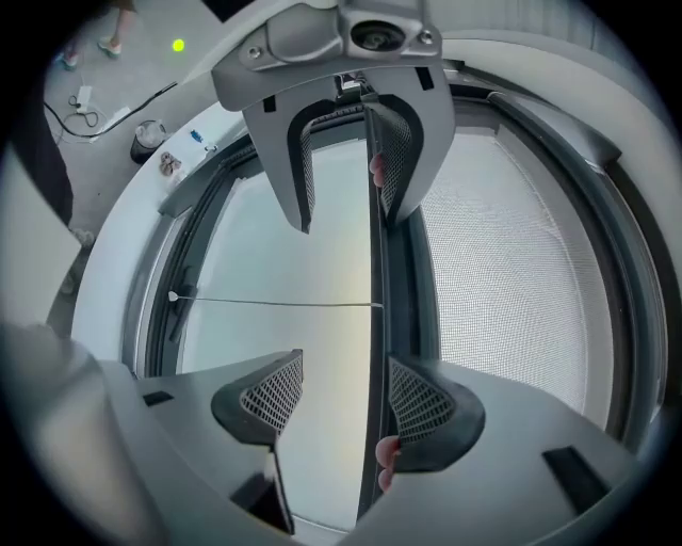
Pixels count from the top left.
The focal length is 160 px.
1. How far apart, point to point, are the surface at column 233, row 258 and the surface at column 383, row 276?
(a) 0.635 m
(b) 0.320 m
b
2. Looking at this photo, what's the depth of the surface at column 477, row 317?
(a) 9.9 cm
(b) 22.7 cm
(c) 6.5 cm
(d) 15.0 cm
d
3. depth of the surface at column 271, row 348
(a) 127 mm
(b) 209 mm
b
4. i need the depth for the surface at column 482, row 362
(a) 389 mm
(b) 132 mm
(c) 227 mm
b
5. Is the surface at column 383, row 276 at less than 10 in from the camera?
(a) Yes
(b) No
a
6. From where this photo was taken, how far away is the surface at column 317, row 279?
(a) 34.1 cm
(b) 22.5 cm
b
